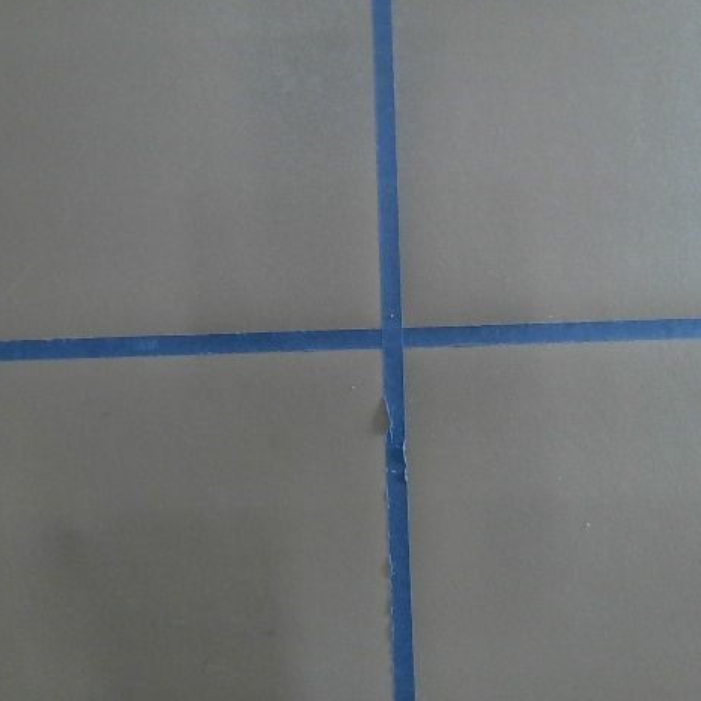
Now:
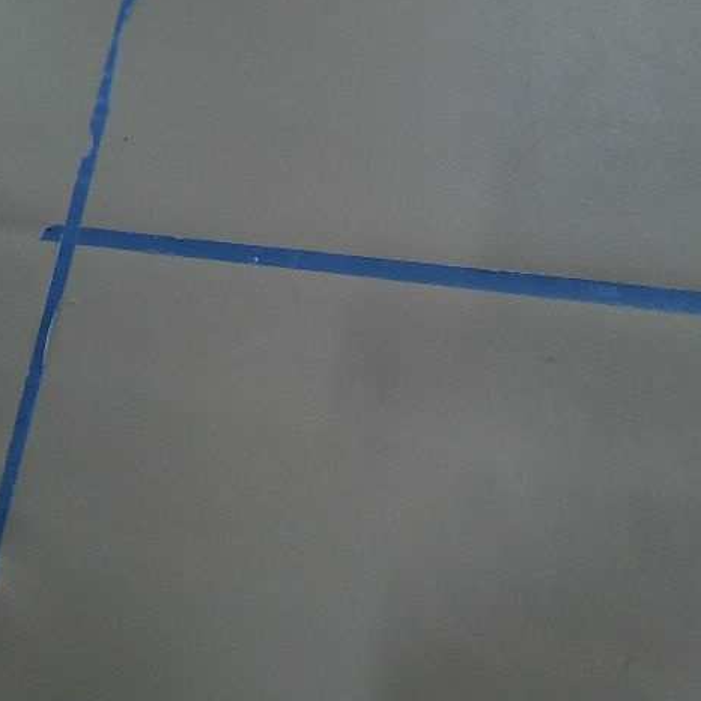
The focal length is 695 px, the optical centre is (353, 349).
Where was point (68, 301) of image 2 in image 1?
out of view
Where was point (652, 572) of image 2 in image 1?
[218, 579]
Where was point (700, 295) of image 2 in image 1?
[226, 335]
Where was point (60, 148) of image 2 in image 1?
out of view
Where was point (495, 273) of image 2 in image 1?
[50, 340]
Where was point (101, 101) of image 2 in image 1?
out of view
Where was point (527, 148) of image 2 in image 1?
[63, 218]
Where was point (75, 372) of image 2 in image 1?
out of view
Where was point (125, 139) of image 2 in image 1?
out of view
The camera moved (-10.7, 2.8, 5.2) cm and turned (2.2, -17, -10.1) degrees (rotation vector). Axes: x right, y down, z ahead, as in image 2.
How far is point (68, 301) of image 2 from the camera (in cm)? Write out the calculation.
Match in image 1: out of view, so can't triangulate
Estimated depth ≈ 37.8 cm
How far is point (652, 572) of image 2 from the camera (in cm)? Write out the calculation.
Match in image 1: (218, 579)
Lens distortion: small
With the camera's turn undone = (218, 579) rotated by (-2.2, 17, 10.1) degrees = (384, 595)
Shift in x = 384 − 652 = -268 px
Pixels from centre = 384 − 353 = 31 px
Depth = (focal length × move right − pixels from centre × move ahead) / shift = (695 × (-10.7) − 31 × 5.2) / (-268) = (-7436.5 − 161.2) / (-268) = -7597.7 / (-268) = 28.3 cm
